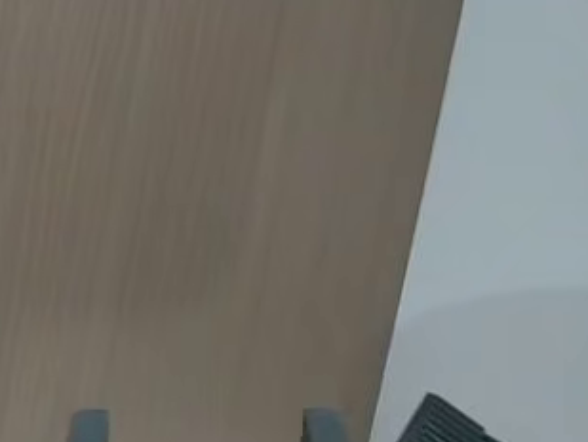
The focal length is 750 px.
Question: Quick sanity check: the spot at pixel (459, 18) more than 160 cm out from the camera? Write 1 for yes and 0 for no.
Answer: 0

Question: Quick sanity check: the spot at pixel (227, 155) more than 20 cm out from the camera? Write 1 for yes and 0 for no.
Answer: 1

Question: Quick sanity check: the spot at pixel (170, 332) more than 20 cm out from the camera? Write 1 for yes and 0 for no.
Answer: 1

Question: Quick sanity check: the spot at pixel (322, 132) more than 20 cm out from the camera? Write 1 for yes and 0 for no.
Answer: 1

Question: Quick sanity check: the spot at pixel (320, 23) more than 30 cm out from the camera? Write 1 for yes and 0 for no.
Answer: 1

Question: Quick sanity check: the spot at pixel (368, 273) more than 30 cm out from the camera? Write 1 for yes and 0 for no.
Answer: 1

